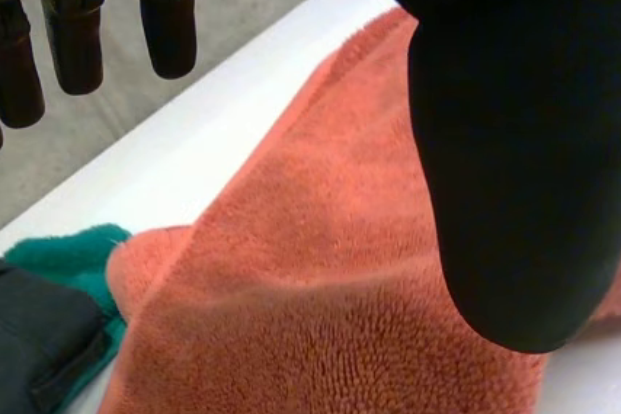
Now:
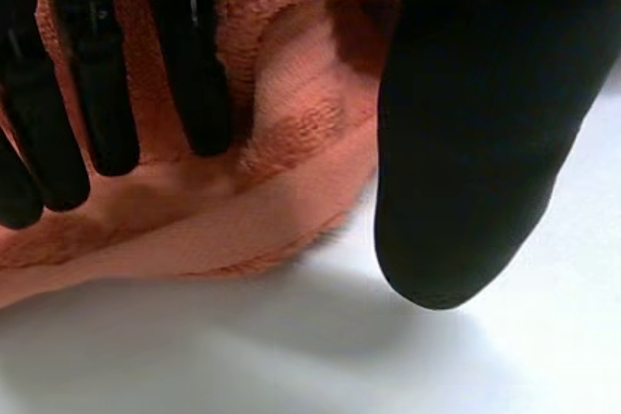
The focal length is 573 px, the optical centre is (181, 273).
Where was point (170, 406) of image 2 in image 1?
out of view
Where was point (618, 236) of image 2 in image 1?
out of view
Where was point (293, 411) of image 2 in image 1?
out of view
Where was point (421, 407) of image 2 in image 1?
out of view
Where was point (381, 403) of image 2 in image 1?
out of view
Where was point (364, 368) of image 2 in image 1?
out of view
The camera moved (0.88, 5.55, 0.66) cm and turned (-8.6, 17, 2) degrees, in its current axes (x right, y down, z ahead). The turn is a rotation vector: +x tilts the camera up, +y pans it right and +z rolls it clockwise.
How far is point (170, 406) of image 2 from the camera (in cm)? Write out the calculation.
Same point in image 1: out of view, so can't triangulate
Estimated depth ≈ 14.9 cm
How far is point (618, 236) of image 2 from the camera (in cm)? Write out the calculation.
Same point in image 1: out of view, so can't triangulate
Estimated depth ≈ 14.4 cm
